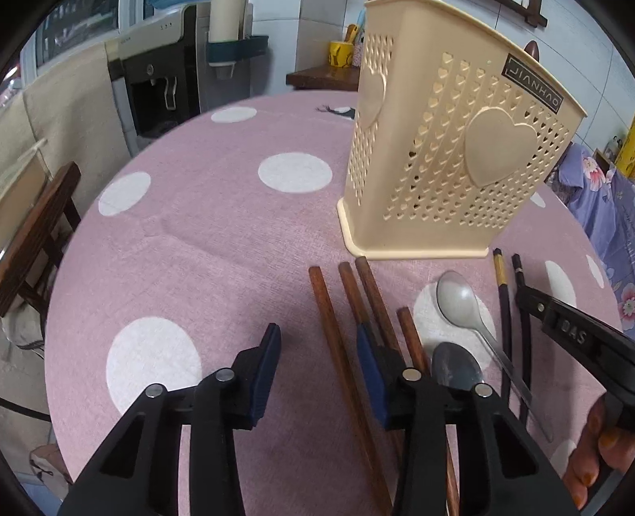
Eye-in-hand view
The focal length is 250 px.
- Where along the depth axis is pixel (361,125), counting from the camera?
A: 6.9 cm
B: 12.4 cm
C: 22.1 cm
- B
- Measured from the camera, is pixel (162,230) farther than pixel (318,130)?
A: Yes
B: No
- B
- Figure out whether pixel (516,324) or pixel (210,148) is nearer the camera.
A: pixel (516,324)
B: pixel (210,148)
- A
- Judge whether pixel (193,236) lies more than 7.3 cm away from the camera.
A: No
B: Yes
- B
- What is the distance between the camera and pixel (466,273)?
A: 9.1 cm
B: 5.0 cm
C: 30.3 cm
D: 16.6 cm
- D
